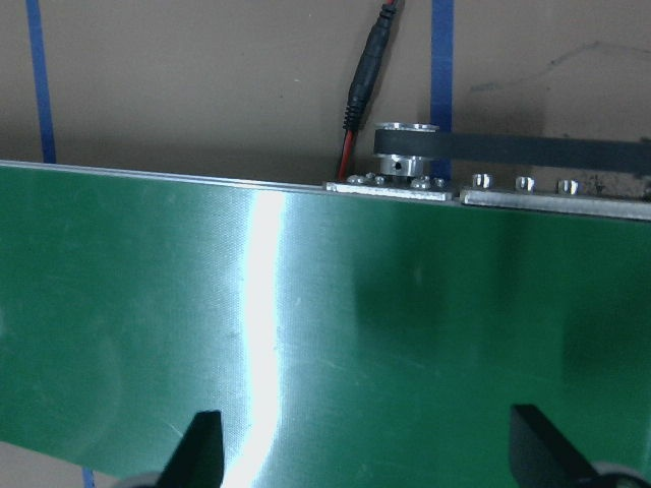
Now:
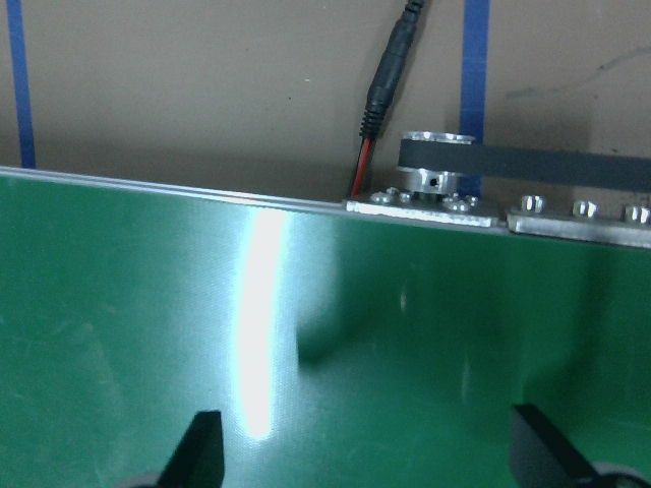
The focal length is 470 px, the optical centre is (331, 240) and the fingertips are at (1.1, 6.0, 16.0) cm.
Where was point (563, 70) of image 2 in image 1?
[519, 66]
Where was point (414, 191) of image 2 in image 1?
[388, 174]
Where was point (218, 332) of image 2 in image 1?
[226, 314]
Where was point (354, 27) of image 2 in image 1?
[336, 33]
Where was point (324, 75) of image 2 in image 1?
[312, 75]
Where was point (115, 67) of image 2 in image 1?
[125, 72]
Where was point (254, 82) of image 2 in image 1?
[250, 83]
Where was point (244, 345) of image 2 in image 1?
[250, 325]
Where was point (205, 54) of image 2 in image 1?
[205, 58]
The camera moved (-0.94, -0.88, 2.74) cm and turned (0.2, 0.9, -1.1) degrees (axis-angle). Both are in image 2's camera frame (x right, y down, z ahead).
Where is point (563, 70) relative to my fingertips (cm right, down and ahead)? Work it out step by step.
Match in image 1: (519, 66)
Lens distortion: small
With the camera's turn undone = (519, 66) rotated by (-0.2, -0.9, 1.1) degrees = (514, 72)
Shift in x = 514 - 563 = -49 px
Pixels from centre = 514 - 331 = 183 px
Depth = (focal length * move right - pixels from centre * move ahead) / shift = (470 * (-0.94) - 183 * 2.74) / (-49) = (-441.8 - 501.42) / (-49) = -943.22 / (-49) = 19.2 cm
Right of the camera = (x - centre x) * depth / focal length = (563 - 331) * 19.2 / 470 = 9.5 cm
Down from the camera = (y - centre y) * depth / focal length = (70 - 240) * 19.2 / 470 = -6.9 cm
From the fingertips = (right, down, depth) - fingertips = (9.5, -6.9, 19.2) - (1.1, 6.0, 16.0) = (8.4, -12.9, 3.2) cm
Between the fingers? no
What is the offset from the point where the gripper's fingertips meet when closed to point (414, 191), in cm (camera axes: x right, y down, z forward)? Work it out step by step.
Match in image 1: (388, 174)
Lens distortion: small
With the camera's turn undone = (388, 174) rotated by (-0.2, -0.9, 1.1) degrees = (382, 177)
Shift in x = 382 - 414 = -32 px
Pixels from centre = 382 - 331 = 51 px
Depth = (focal length * move right - pixels from centre * move ahead) / shift = (470 * (-0.94) - 51 * 2.74) / (-32) = (-441.8 - 139.74) / (-32) = -581.54 / (-32) = 18.2 cm
Right of the camera = (x - centre x) * depth / focal length = (414 - 331) * 18.2 / 470 = 3.2 cm
Down from the camera = (y - centre y) * depth / focal length = (191 - 240) * 18.2 / 470 = -1.9 cm
From the fingertips = (right, down, depth) - fingertips = (3.2, -1.9, 18.2) - (1.1, 6.0, 16.0) = (2.1, -7.9, 2.2) cm
Between the fingers? no
